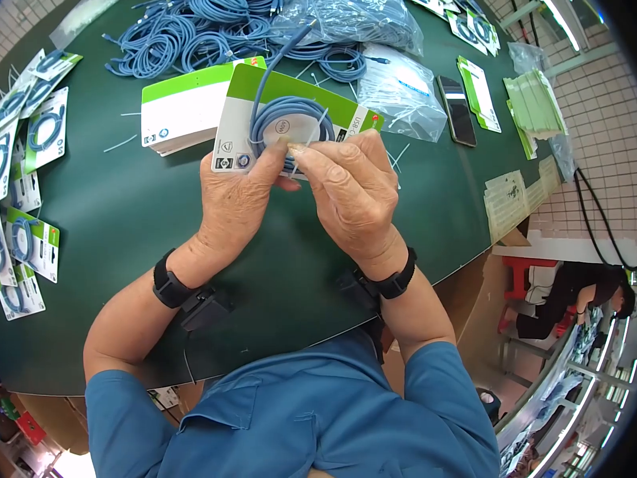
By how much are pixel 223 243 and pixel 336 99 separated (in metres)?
0.179

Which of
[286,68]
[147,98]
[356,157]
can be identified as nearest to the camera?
[356,157]

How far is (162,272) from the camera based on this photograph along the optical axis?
0.210 m

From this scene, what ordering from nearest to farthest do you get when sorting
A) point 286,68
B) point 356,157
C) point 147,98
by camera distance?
point 356,157
point 147,98
point 286,68

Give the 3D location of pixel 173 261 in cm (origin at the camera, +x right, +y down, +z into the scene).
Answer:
(-14.4, 2.3, 21.3)

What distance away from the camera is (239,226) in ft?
0.693

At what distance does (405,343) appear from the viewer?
1.146 feet

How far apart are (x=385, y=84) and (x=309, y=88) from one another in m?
0.241

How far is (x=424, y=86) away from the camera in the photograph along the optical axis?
33.5cm

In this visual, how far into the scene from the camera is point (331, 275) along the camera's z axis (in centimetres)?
34.2

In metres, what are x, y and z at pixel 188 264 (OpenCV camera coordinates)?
(-0.123, 0.025, 0.209)

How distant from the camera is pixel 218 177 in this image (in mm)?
198

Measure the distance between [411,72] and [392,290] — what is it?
0.372 metres

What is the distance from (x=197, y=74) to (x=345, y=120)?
0.213 meters

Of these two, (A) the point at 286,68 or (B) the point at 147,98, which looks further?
(A) the point at 286,68

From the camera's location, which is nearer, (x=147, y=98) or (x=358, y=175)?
(x=358, y=175)

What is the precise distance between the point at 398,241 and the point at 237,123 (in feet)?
0.687

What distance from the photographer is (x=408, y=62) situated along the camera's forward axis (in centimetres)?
36.6

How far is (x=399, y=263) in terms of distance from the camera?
278 millimetres

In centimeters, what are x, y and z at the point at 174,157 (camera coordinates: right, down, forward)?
(-20.7, -11.9, 29.6)

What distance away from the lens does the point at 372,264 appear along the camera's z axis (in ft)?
0.874

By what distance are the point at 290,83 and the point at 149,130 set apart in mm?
196
